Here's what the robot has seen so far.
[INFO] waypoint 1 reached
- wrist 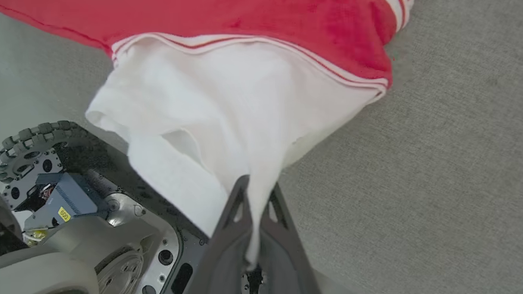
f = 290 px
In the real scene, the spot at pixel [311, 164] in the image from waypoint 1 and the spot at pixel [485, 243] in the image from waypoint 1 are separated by 4.6 in, point to point.
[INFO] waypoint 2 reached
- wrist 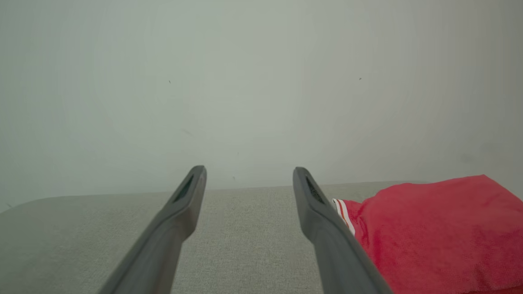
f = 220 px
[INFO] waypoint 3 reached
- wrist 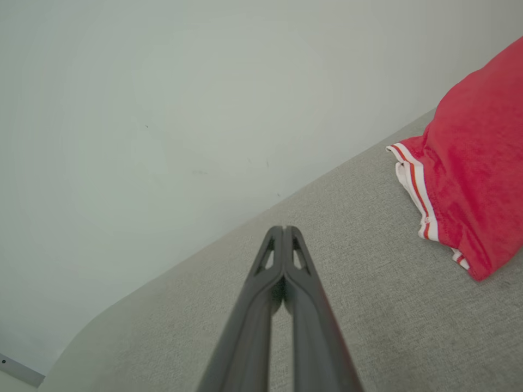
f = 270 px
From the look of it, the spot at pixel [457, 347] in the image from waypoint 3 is 5.7 in from the camera.
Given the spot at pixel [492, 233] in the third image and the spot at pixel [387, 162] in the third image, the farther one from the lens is the spot at pixel [387, 162] in the third image.
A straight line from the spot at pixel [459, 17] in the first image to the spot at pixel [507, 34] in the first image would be 1.1 in long.
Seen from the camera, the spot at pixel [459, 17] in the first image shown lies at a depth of 6.8 in.
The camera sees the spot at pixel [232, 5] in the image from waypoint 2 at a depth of 13.7 in.
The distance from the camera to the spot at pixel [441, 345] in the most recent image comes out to 5.9 in.
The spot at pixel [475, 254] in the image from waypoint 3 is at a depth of 6.0 in.
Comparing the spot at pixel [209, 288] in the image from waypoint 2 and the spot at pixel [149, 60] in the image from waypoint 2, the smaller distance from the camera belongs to the spot at pixel [209, 288] in the image from waypoint 2.
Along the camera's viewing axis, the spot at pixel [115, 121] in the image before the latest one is 15.7 in out.
